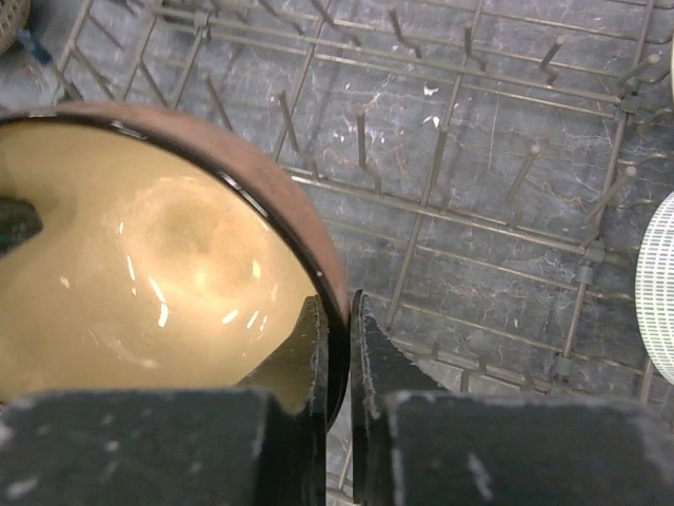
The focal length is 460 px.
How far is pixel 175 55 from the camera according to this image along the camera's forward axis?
389 millimetres

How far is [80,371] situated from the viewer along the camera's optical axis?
0.165 meters

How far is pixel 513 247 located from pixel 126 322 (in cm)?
25.3

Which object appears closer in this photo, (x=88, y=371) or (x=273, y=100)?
(x=88, y=371)

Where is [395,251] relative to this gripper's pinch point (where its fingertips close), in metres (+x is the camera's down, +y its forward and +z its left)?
(-0.018, 0.184, -0.042)

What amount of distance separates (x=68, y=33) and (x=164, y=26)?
0.092 meters

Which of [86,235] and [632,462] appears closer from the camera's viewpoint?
[632,462]

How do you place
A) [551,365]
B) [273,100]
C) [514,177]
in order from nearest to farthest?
[551,365] → [514,177] → [273,100]

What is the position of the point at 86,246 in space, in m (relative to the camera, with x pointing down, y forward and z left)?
(-0.002, 0.166, 0.090)

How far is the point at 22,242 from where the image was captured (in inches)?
5.68

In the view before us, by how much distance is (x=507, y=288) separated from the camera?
317 mm

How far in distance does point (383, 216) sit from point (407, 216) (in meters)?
0.017

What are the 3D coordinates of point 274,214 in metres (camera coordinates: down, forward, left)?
(-0.009, 0.104, 0.014)

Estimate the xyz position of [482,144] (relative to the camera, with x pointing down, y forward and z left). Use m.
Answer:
(-0.080, 0.334, -0.108)

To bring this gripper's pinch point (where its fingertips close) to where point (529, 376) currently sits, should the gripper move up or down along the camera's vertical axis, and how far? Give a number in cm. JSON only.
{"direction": "down", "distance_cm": 6.7}

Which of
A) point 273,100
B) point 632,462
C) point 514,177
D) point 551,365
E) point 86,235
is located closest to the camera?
point 632,462

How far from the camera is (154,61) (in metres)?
0.391

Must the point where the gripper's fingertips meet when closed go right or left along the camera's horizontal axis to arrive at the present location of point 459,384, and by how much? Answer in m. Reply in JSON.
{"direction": "right", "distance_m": 0.084}

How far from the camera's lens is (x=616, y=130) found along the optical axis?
0.320 m

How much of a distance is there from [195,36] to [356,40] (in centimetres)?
14.0

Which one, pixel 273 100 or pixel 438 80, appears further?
pixel 273 100

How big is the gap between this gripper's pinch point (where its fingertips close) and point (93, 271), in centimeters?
9.4

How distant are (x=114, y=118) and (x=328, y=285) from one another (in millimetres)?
62

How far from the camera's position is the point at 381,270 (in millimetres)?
333

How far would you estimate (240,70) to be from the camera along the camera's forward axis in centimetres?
37.6

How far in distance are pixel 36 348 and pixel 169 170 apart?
0.256 ft

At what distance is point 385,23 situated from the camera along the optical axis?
0.362 m
